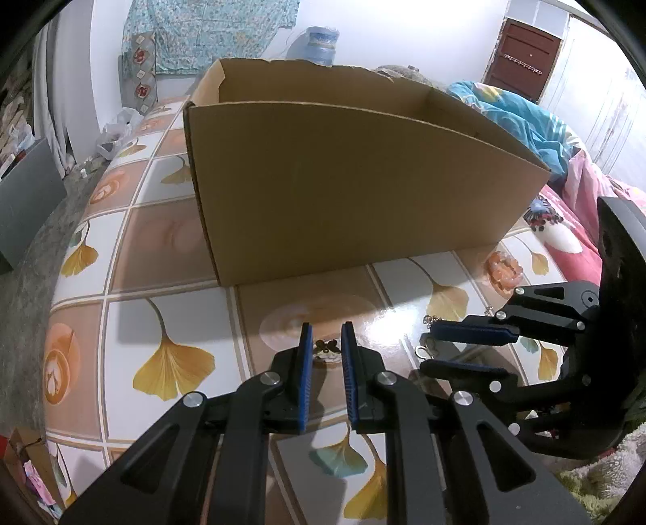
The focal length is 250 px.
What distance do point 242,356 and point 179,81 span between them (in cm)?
215.1

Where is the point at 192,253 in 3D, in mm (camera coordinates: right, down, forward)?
(-95, -13, 163)

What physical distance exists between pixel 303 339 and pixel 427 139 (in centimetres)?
10.8

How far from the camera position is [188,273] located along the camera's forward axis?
153 millimetres

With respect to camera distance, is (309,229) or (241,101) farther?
(241,101)

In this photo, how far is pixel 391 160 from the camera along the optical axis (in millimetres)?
105

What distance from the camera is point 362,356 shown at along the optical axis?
0.09 meters

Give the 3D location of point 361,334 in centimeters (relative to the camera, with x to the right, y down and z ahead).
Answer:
(2.4, 3.9, 15.1)

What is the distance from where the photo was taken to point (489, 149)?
0.356ft

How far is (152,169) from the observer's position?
0.22 meters

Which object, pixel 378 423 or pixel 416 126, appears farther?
pixel 416 126

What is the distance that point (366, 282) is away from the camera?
0.574 feet

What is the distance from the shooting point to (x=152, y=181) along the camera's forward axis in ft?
0.67

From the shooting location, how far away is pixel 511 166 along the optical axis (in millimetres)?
126

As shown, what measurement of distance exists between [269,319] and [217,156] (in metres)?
0.10

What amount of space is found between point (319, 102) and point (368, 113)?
0.23 m

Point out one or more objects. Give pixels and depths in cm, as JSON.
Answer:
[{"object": "tiled tabletop", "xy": [133, 322], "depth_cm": 12.2}, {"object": "cardboard box", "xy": [363, 173], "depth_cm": 10.8}, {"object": "small dark butterfly-shaped ornament", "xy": [327, 348], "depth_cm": 14.2}]

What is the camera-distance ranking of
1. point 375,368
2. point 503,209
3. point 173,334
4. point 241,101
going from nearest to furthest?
point 375,368
point 173,334
point 503,209
point 241,101
